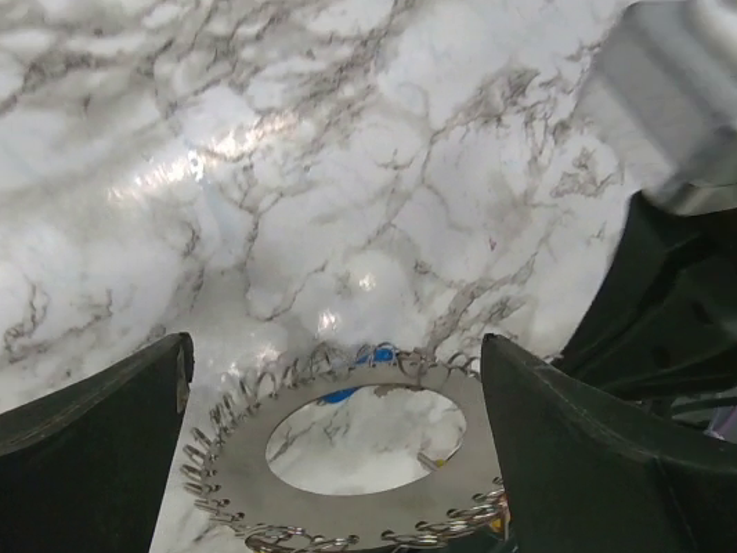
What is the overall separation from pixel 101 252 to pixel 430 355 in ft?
0.696

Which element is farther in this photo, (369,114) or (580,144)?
(580,144)

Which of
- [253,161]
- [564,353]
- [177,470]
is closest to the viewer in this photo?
[564,353]

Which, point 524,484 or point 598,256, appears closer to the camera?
point 524,484

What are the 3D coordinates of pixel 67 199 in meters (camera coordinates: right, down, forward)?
(-0.143, -0.036, 0.253)

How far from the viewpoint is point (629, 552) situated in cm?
7.0

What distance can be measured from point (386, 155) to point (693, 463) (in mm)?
310

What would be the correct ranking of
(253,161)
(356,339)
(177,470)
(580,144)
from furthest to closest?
(580,144), (356,339), (253,161), (177,470)

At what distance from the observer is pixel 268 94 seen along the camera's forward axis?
0.311m

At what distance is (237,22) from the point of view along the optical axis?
303mm

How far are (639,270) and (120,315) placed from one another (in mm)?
227

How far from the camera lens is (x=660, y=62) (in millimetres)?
105

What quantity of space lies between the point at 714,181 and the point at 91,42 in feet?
0.902

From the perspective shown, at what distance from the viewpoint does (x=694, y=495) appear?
5.7 centimetres

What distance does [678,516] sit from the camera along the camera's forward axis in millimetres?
60

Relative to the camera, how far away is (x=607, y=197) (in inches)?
18.98

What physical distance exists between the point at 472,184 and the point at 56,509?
35.1cm

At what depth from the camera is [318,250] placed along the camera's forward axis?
32.4 cm

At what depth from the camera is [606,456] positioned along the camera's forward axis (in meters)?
0.077

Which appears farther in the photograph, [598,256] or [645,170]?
[598,256]

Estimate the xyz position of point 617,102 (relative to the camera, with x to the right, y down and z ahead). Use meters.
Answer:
(0.054, -0.037, 0.117)

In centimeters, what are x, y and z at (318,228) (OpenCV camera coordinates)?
(-3.0, -2.9, 32.4)

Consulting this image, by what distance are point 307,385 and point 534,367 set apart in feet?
0.704
